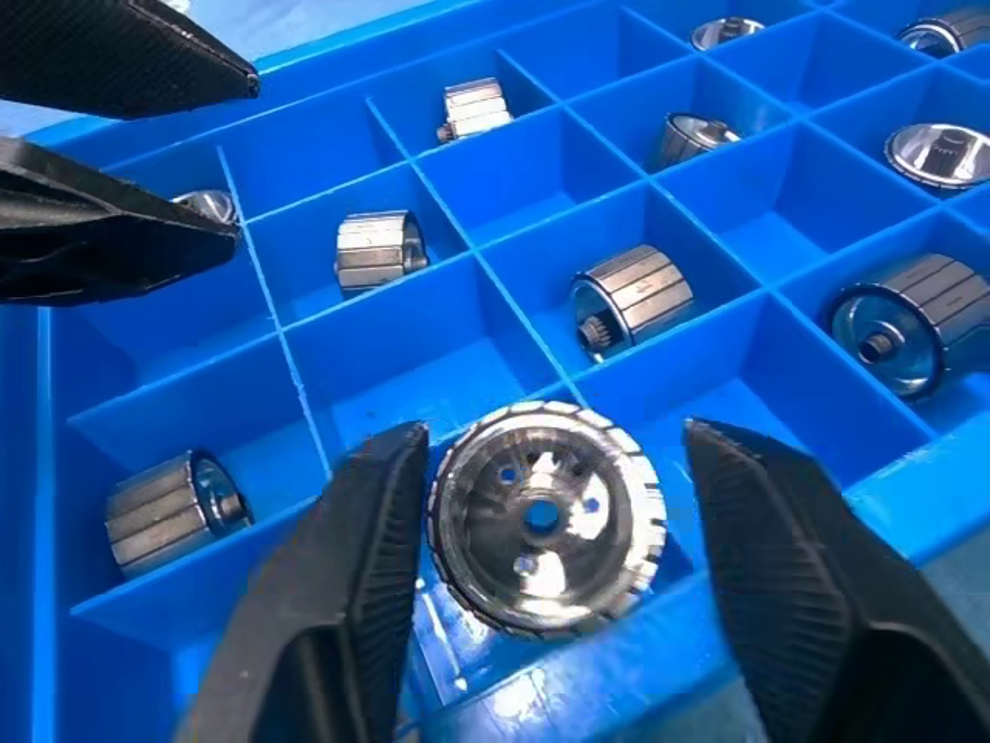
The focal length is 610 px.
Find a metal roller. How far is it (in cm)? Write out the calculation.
Pixel: (548, 514)
Edges: (546, 403), (546, 636)
Span in pixels = 636 - 403 = 233 px
True span: about 3.6 cm
Depth = focal length * true span / span in pixels = 610 * 3.6 / 233 = 9.4 cm
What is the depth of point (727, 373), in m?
0.170
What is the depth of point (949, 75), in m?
0.186
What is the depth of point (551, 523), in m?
0.104
